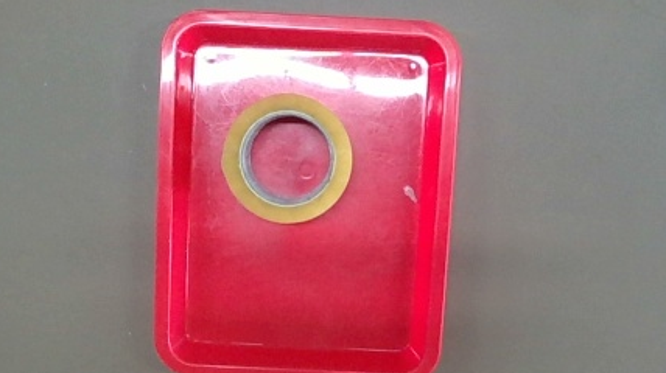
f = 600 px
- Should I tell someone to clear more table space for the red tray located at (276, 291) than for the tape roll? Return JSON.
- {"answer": "yes"}
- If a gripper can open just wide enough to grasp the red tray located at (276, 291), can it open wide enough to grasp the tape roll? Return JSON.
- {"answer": "yes"}
